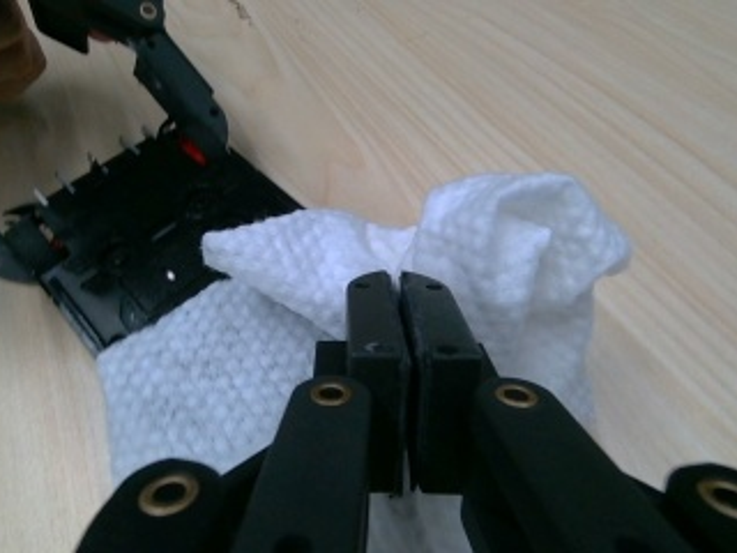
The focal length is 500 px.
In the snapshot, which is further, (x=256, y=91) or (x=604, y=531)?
(x=256, y=91)

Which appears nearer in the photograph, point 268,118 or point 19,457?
point 19,457

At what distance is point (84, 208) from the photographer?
149 millimetres

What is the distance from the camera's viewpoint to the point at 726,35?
0.24 meters

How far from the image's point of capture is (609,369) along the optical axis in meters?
0.15

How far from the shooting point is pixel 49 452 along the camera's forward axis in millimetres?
134

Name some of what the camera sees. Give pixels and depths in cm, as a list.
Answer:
- white textured wipe [512, 243]: 9.6 cm

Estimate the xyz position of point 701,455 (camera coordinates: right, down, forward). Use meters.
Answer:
(0.085, 0.046, 0.132)

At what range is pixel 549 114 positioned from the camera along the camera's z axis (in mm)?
213

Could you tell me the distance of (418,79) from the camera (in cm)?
23.0

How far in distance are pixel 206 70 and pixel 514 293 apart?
0.21 m

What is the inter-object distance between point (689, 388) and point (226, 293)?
0.418ft

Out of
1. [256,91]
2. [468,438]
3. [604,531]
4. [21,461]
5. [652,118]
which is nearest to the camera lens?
[604,531]

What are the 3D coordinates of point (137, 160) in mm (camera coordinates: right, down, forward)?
(-77, -38, 161)

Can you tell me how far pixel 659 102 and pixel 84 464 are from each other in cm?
24.9

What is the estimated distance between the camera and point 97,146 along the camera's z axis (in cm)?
21.0

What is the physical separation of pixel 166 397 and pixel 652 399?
12.6 cm

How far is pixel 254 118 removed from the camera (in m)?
0.22
